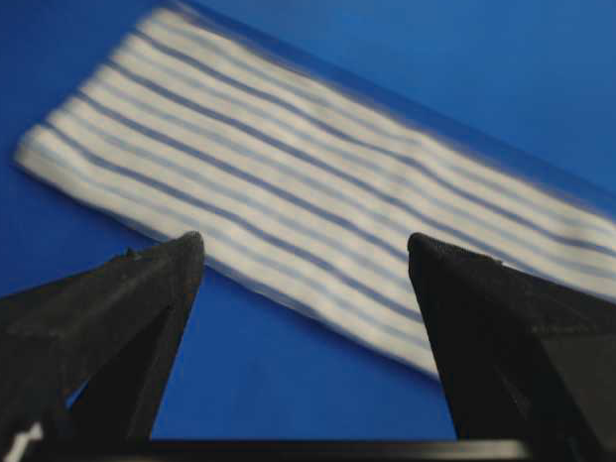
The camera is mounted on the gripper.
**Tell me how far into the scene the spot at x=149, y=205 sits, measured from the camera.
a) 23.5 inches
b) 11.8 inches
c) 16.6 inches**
b)

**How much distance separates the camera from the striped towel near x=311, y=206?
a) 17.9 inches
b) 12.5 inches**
b)

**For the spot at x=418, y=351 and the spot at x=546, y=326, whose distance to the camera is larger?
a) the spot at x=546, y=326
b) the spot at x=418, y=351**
b)

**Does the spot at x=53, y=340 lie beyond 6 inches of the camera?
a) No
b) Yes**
a)

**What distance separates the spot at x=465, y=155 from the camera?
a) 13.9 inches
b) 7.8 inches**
a)

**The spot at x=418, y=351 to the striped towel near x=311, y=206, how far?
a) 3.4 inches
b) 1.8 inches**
a)

